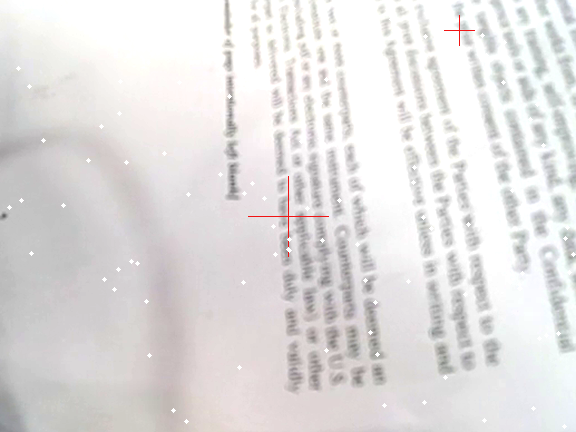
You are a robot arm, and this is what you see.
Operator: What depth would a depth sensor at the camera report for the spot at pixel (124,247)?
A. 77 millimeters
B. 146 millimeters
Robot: B.
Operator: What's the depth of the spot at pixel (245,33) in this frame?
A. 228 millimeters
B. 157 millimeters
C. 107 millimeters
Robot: B.
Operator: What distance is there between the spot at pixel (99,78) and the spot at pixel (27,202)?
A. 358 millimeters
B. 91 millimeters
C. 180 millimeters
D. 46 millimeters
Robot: D.
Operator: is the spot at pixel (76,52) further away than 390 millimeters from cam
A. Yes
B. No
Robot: B.
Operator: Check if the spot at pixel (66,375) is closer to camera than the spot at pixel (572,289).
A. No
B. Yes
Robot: A.
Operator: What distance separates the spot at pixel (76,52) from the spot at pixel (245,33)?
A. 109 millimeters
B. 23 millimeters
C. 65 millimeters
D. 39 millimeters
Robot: C.
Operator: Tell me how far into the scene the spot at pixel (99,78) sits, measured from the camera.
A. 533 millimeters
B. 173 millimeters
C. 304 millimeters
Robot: B.
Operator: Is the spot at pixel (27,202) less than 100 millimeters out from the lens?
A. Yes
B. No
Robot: B.
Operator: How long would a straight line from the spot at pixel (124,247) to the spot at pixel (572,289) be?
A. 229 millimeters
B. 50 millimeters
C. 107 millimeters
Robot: C.
